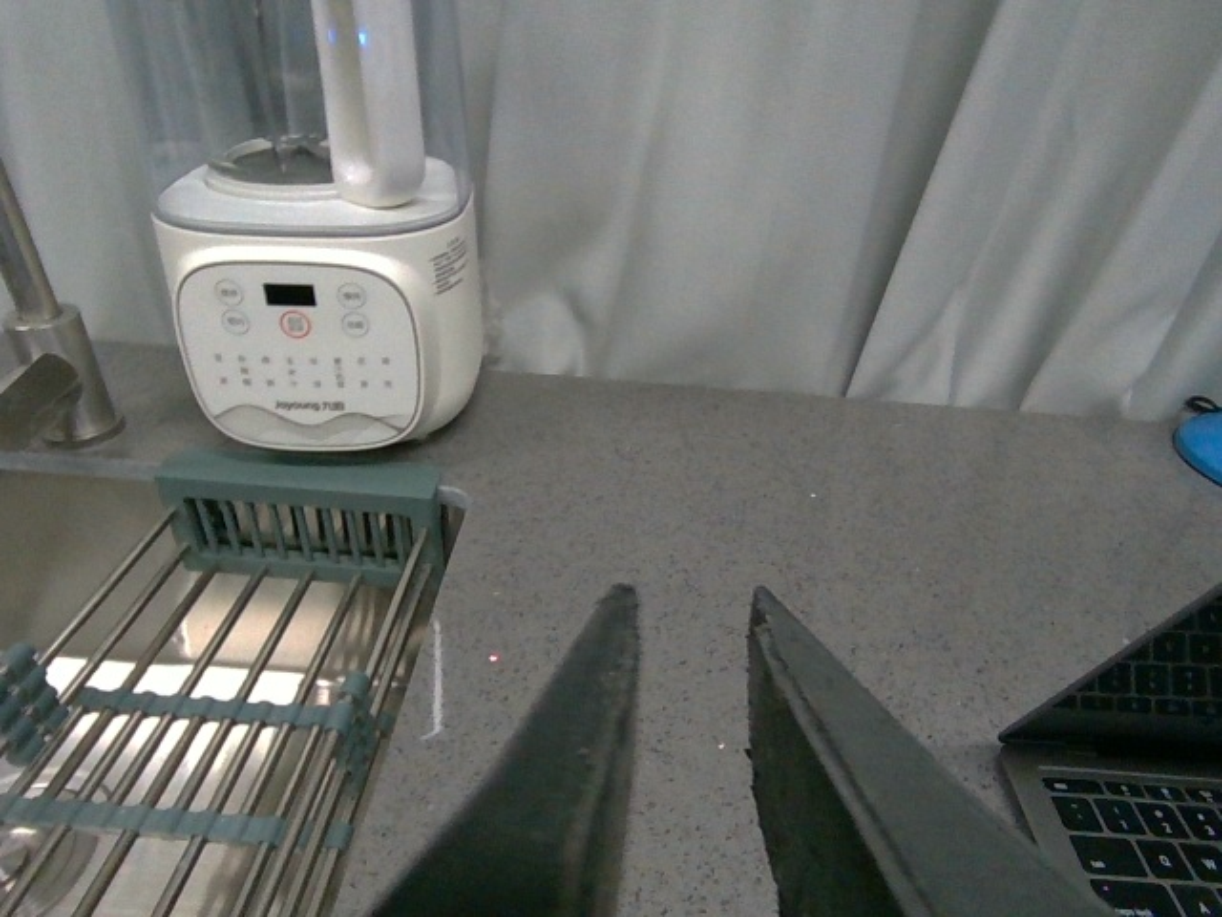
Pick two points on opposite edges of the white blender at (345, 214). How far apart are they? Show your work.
Real size ≈ 19.8 cm
Opposite edges: (157, 232), (471, 202)
Apparent size = √((471 − 157)² + (232 − 202)²) = 315 px
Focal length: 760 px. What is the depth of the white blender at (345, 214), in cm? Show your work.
Depth = focal length × real size / apparent size = 760 × 19.8 / 315 = 47.8 cm
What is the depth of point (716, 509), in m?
0.54
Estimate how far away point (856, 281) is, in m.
0.64
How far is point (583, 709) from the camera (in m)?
0.07
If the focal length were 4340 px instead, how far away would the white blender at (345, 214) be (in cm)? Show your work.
Depth = focal length × real size / apparent size = 4340 × 19.8 / 315 = 272.8 cm
